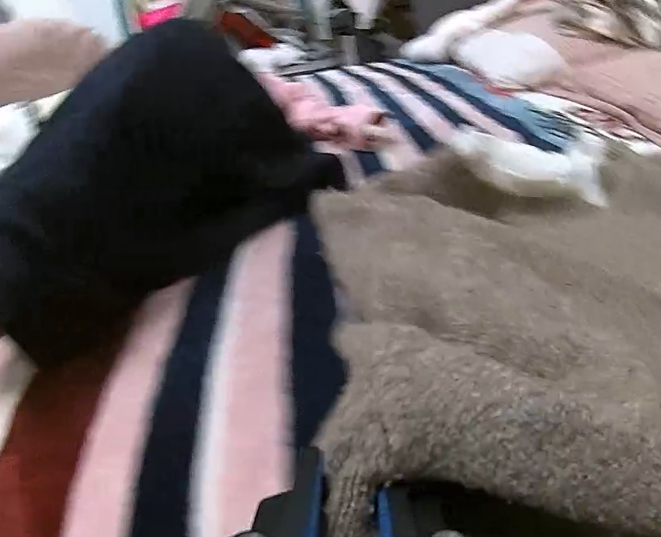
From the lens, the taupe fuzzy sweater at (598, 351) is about 0.14 meters away.
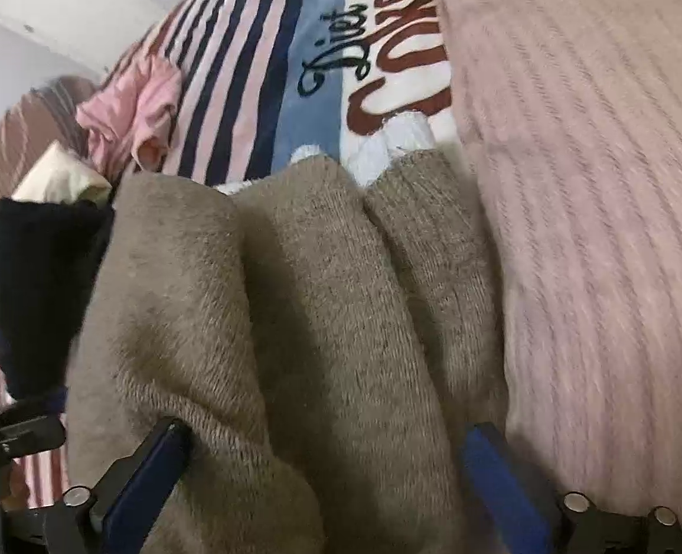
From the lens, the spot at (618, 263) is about 0.09 meters away.
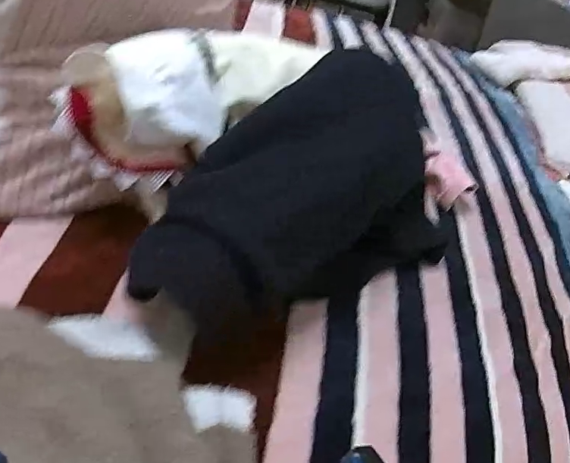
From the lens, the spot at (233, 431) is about 0.28 meters away.
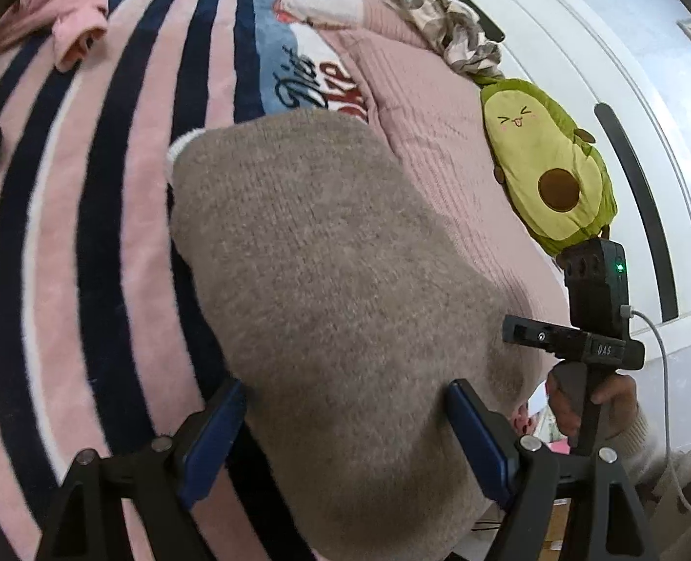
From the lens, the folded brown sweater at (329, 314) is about 0.11 meters away.
